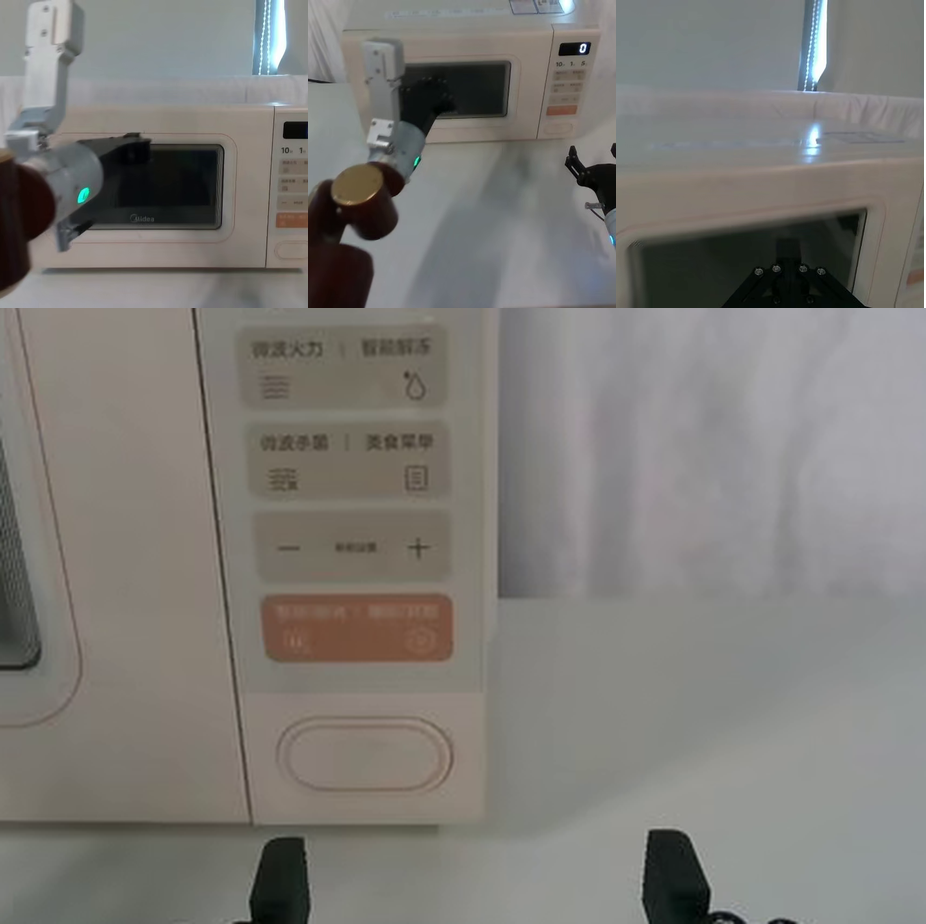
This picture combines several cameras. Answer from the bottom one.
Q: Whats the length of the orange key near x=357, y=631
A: 2.3 inches.
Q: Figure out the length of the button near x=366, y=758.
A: 2.3 inches.
